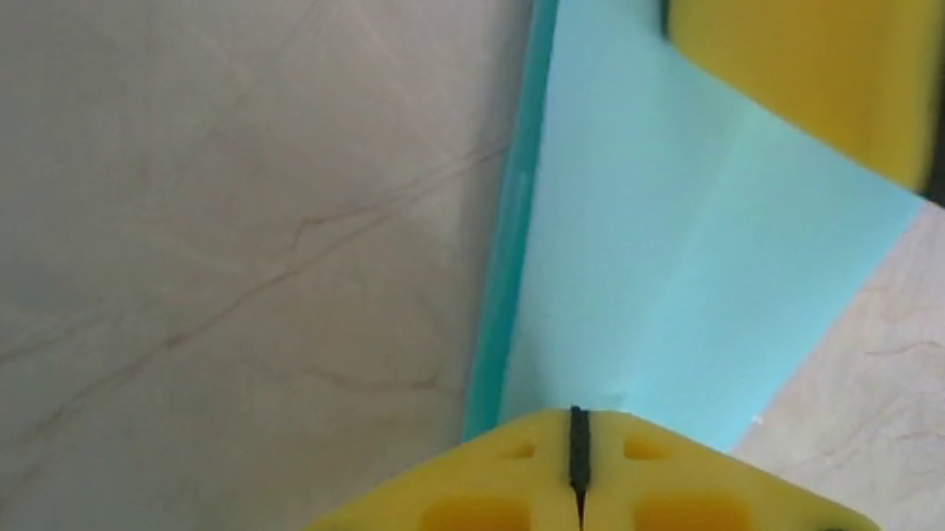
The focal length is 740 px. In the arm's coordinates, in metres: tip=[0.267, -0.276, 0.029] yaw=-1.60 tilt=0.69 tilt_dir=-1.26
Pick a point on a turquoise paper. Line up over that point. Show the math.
Turquoise paper: at (701, 241)
Where the gripper would land: (523, 410)
Error right in the picture: about 0.033 m
Error up in the picture: about 0.018 m
Picture right, in the arm's axes = (cos(yaw), sin(yaw)) = (cos(-1.60), sin(-1.60)) = (-0.029, -1.000)
Picture up, in the arm's axes = (-sin(yaw), cos(yaw)) = (1.000, -0.029)
Move = error right * picture right + error up * picture up = 0.033 * (-0.029, -1.000) + 0.018 * (1.000, -0.029) = (0.017, -0.034) m
Target = tip + move = (0.267, -0.276) + (0.017, -0.034) = (0.284, -0.310) m
Distance to move = sqrt(0.017^2 + (-0.034)^2) = 0.038 m
Lined up before moving (within 0.02 m)? 0.038 >= 0.02, so no
